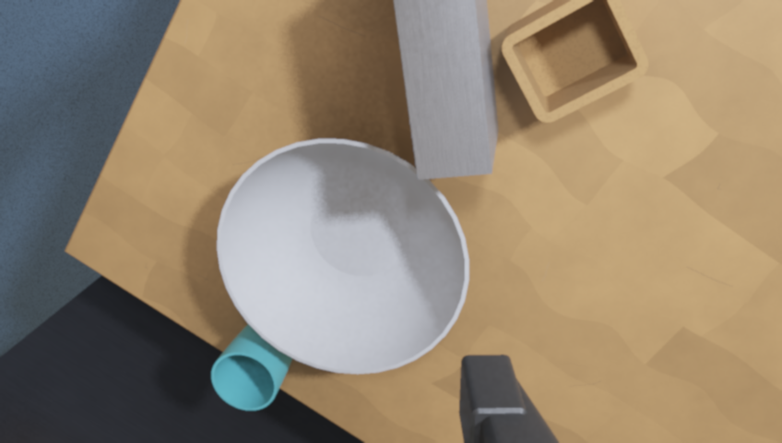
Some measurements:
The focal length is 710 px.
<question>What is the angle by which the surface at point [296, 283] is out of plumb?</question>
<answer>44 degrees</answer>
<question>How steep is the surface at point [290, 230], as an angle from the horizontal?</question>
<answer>37 degrees</answer>
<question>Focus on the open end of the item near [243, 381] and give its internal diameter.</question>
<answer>53mm</answer>
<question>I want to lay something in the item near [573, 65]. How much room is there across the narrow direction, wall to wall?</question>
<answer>51mm</answer>
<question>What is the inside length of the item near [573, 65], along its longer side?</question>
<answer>64mm</answer>
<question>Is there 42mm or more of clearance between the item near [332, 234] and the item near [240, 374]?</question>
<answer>no</answer>
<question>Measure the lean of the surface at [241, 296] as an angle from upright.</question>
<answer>19 degrees</answer>
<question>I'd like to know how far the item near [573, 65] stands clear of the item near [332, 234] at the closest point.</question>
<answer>83mm</answer>
